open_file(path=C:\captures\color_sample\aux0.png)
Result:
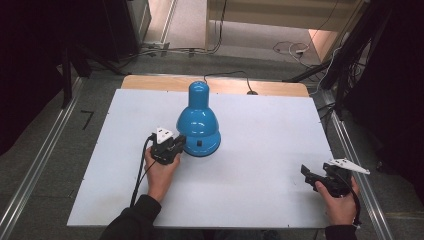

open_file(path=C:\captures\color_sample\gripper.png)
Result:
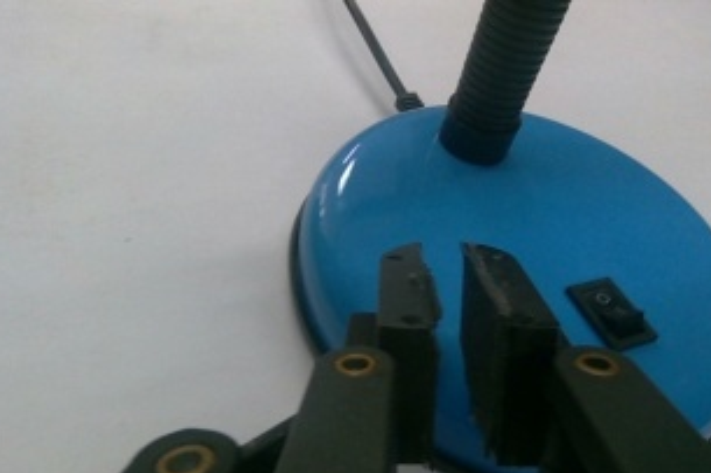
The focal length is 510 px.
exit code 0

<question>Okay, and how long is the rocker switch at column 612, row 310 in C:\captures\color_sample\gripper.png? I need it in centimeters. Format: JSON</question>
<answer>{"value_cm": 1.9}</answer>
